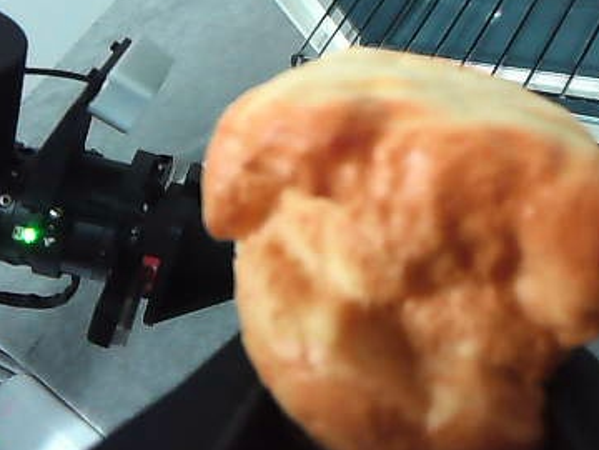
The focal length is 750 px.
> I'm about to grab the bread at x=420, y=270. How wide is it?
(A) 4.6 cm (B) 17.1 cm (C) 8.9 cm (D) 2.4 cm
A
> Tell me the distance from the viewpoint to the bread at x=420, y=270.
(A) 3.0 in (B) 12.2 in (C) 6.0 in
A
